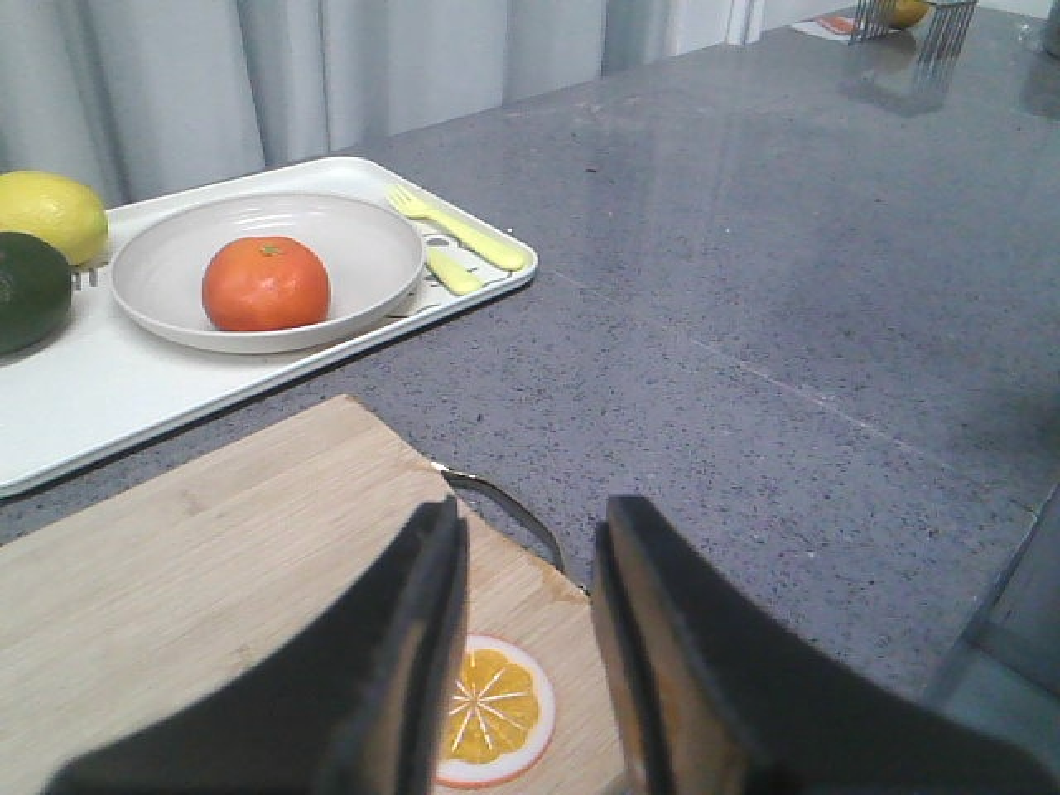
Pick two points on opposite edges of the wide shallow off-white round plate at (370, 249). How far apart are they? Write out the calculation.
Real size: about 19.2 cm
Edge pixels: (111, 274), (421, 274)
Size in pixels = 421 - 111 = 310 px
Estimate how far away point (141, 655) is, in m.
0.306
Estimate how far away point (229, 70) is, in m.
0.674
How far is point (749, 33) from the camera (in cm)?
116.9
